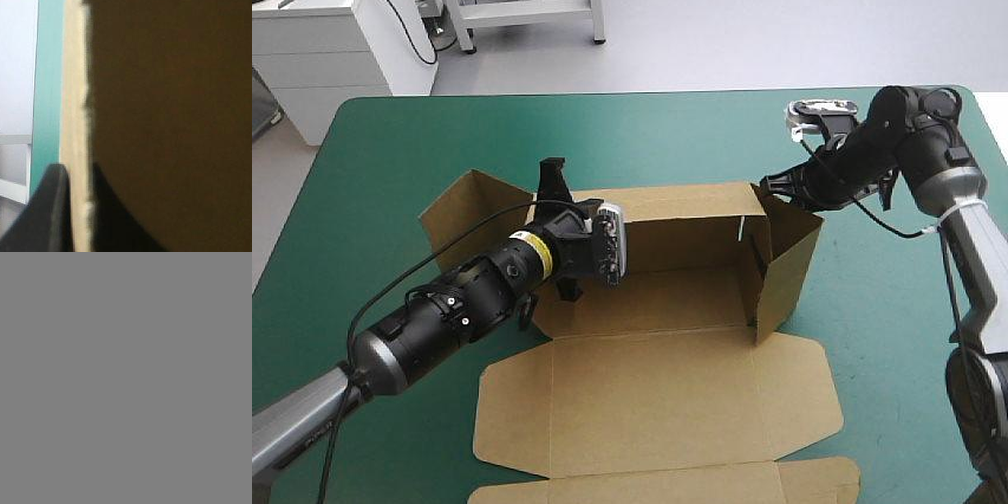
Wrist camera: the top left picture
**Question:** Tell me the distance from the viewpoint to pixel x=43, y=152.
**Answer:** About 54.5 cm.

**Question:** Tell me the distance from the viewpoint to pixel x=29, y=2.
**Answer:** About 241.5 cm.

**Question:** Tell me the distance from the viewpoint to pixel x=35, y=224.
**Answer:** About 8.4 cm.

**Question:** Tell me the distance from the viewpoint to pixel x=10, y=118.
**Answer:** About 254.8 cm.

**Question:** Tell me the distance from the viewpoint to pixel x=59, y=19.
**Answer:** About 52.0 cm.

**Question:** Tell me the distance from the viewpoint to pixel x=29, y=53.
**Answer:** About 239.3 cm.

